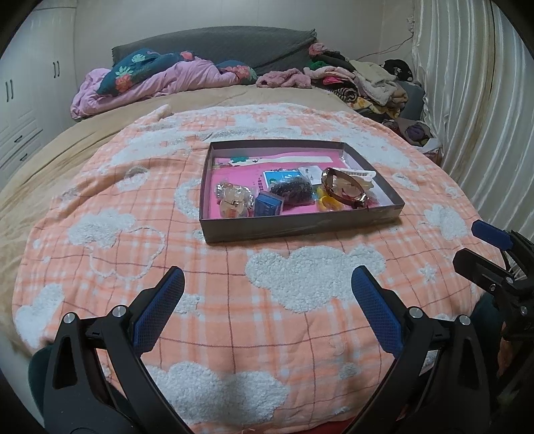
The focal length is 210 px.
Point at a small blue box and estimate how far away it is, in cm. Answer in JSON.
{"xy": [269, 205], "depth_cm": 24.3}
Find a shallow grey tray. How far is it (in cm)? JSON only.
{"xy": [300, 227], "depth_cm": 25.7}
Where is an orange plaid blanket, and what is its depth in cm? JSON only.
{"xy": [234, 300], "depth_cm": 19.8}
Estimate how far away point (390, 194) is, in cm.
30.7
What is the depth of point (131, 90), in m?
1.021
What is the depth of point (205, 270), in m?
0.219
